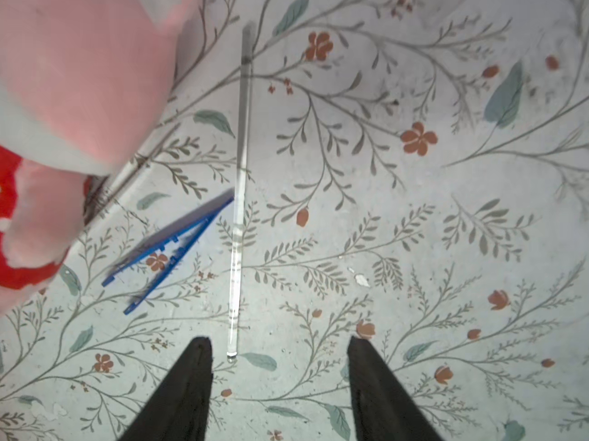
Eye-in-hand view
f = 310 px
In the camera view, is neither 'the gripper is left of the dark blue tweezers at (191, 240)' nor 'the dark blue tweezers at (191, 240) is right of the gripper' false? No.
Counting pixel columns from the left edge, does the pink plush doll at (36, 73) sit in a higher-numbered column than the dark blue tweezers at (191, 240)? No.
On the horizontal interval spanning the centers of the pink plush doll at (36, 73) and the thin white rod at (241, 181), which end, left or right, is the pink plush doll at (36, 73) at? Left.
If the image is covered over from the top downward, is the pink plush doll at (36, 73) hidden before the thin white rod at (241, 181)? Yes.
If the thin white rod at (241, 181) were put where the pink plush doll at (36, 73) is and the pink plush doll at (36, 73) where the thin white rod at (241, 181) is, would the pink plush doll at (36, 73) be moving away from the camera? Yes.
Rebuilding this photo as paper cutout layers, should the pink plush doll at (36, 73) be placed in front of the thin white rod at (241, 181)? Yes.
